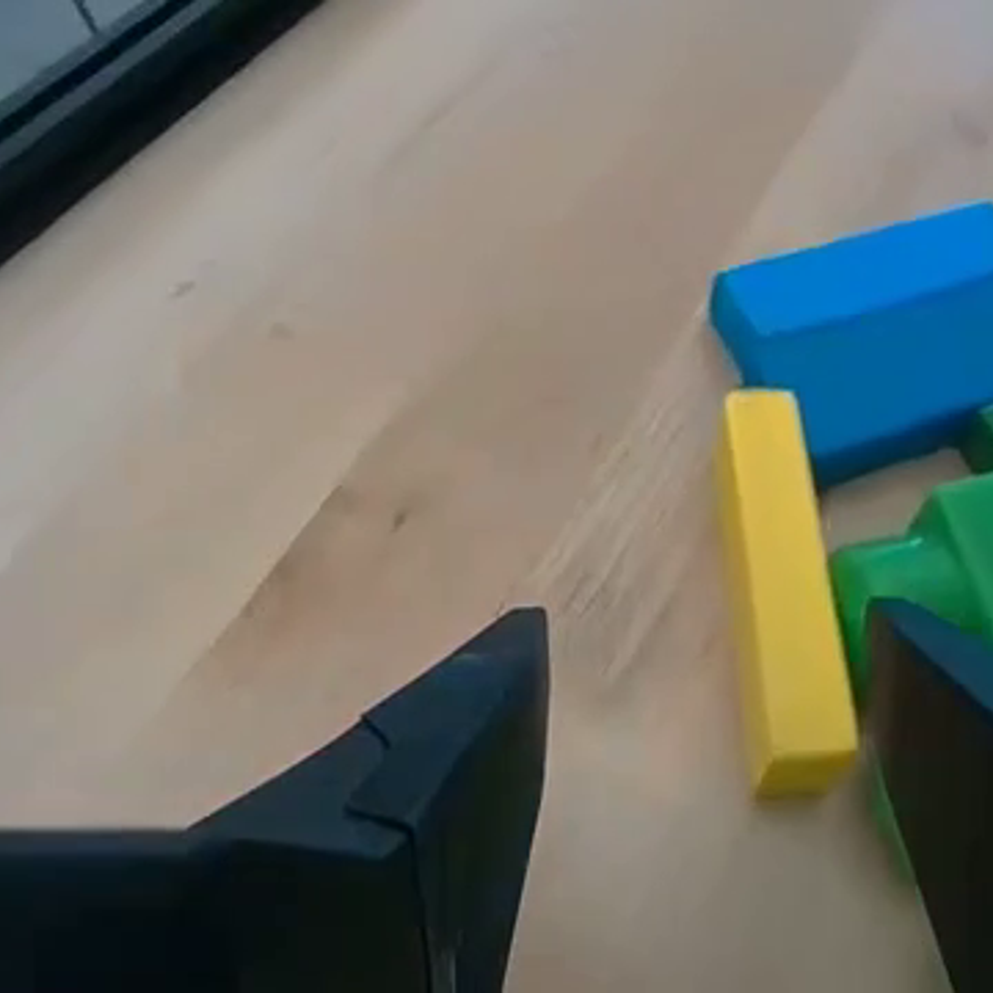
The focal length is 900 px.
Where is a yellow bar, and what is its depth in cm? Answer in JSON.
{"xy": [801, 721], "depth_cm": 14.3}
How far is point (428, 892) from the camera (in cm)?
6.1
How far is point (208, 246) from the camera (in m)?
0.23
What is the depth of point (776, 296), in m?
0.20
